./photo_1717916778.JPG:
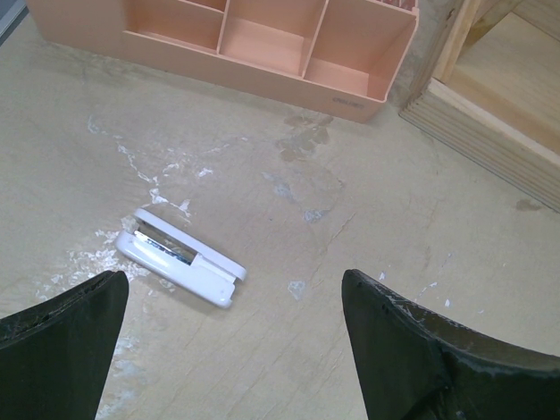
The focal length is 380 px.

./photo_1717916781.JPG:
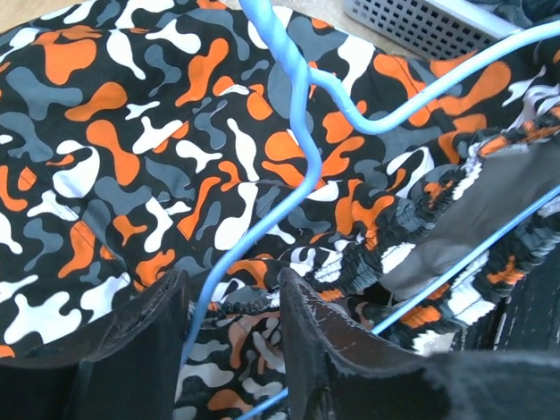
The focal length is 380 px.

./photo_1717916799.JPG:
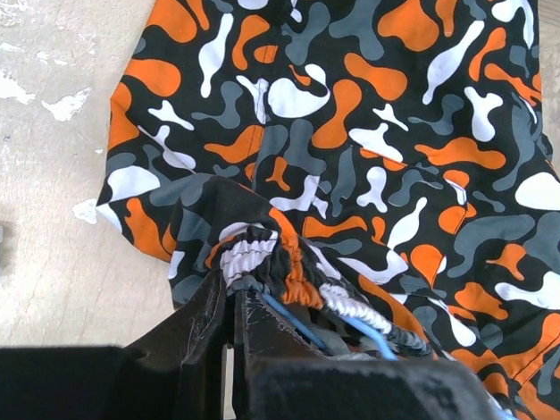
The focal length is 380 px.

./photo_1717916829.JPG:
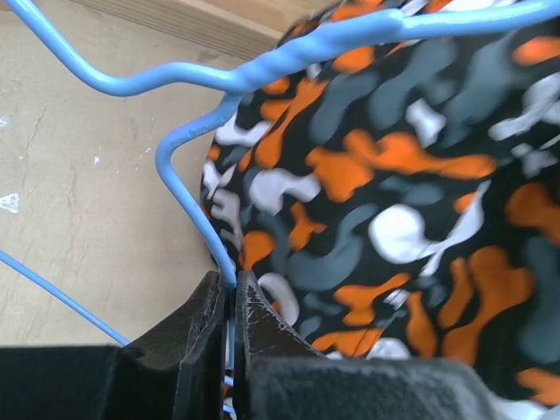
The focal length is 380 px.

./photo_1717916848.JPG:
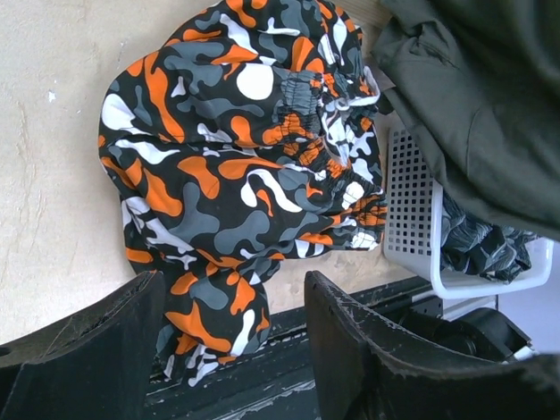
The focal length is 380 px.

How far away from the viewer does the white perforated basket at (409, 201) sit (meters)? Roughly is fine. It's about 0.50 metres away.
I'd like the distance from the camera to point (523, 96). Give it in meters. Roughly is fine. Depth: 0.39 metres.
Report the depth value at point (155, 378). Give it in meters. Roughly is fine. About 0.36 metres from the camera.
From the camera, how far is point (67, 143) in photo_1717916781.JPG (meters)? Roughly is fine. I'd estimate 0.31 metres.
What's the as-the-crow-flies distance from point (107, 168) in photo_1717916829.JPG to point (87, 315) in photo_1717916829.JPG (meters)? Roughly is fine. Around 0.14 metres, point to point.
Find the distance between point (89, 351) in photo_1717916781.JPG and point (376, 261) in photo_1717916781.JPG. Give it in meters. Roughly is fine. roughly 0.15 metres
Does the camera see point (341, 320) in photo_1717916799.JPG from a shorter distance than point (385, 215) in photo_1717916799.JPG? Yes.
